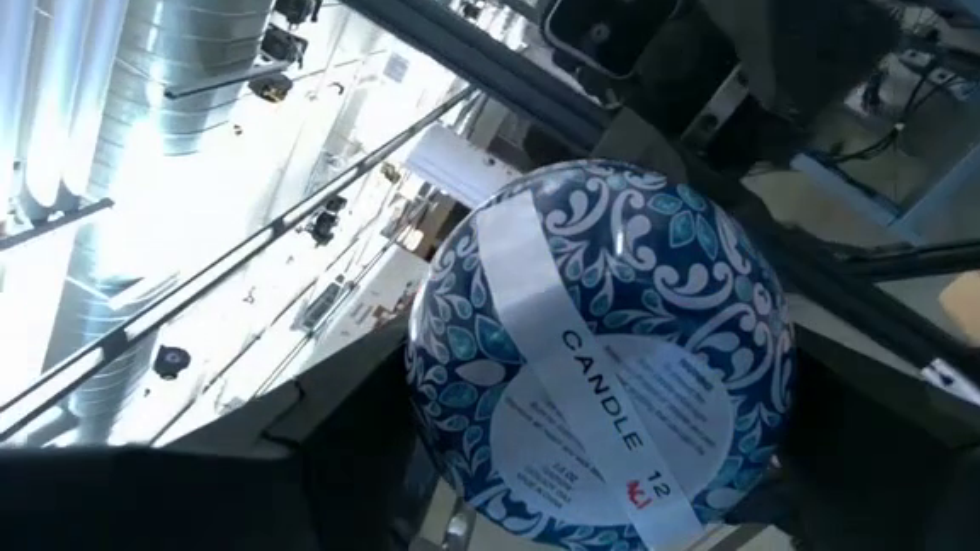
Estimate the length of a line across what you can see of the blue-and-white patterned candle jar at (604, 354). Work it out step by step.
Actual size ≈ 5.8 cm
Edges: (407, 354), (795, 354)
Size in pixels = 795 − 407 = 388 px
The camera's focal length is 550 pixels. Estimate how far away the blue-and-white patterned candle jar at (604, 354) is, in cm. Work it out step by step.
Depth = focal length × actual size / size in pixels = 550 × 5.8 / 388 = 8.2 cm
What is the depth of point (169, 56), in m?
2.131
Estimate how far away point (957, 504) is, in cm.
5.9
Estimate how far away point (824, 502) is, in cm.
8.2
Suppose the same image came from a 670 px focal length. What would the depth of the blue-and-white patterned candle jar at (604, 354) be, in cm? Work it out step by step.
Depth = focal length × actual size / size in pixels = 670 × 5.8 / 388 = 10.0 cm
